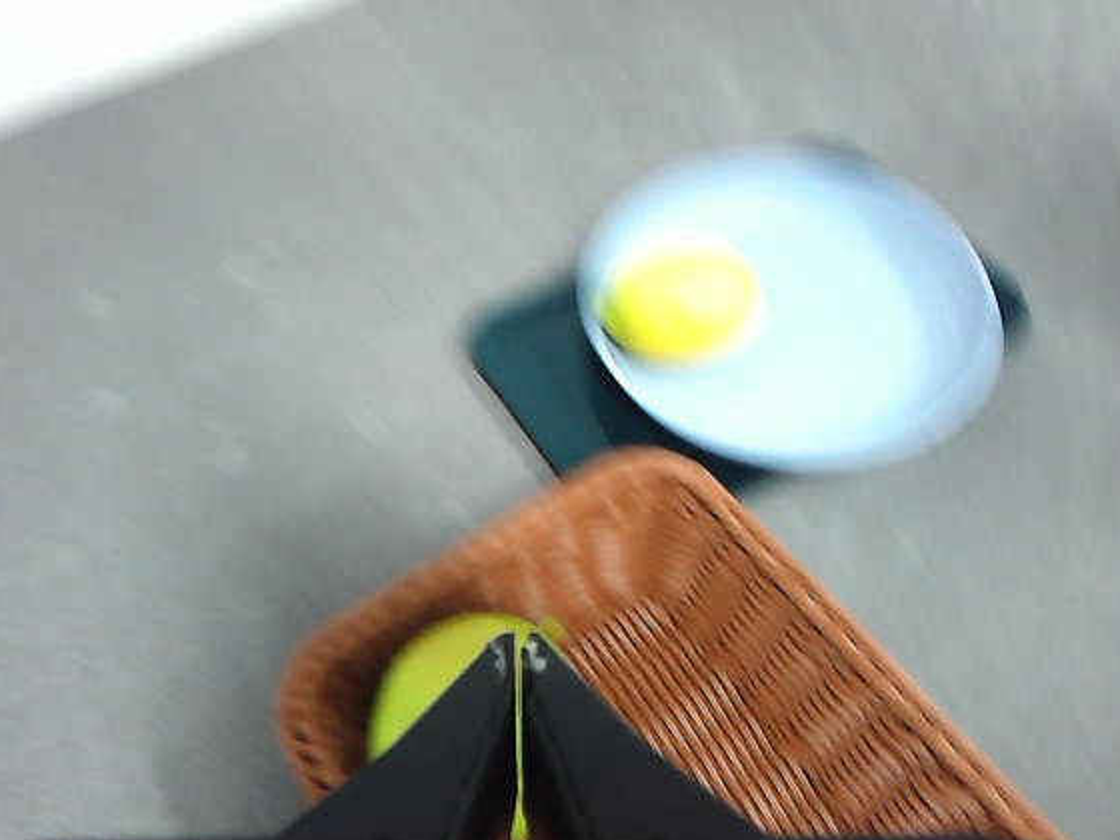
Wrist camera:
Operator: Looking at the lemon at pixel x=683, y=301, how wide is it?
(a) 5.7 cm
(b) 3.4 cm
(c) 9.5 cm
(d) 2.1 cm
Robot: (a) 5.7 cm
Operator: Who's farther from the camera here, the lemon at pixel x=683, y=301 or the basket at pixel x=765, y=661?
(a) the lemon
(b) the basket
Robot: (a) the lemon
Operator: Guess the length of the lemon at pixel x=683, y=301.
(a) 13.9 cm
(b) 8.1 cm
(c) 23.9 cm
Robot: (b) 8.1 cm
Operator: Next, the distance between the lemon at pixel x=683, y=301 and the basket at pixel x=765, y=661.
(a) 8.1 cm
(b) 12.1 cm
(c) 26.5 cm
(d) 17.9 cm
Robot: (d) 17.9 cm
